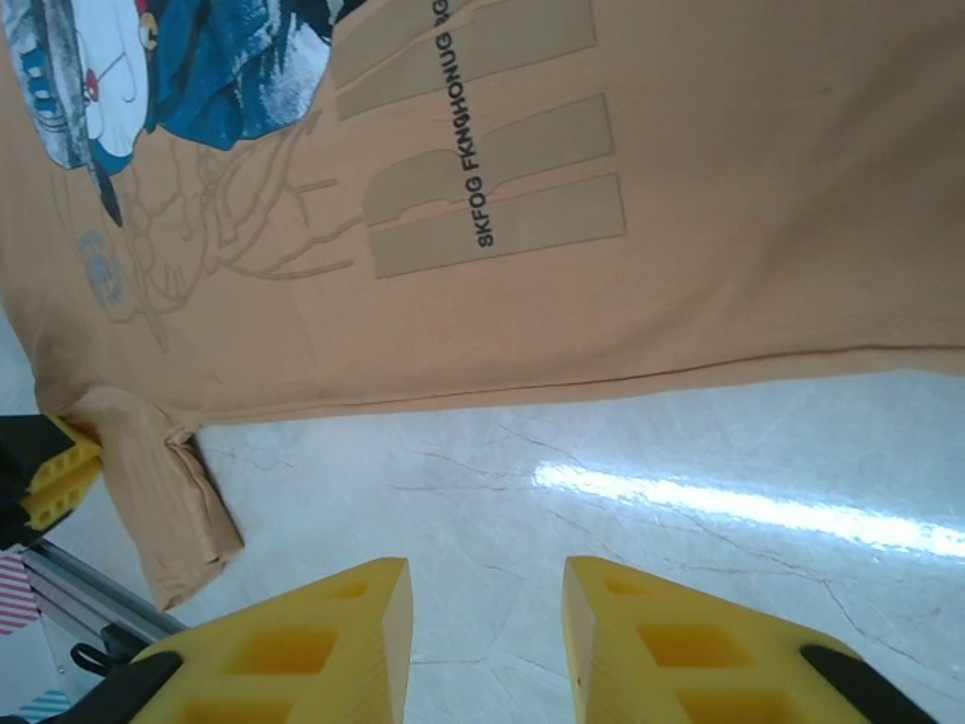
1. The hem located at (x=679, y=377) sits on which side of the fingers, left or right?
right
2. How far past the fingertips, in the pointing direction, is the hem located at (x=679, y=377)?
7.9 centimetres
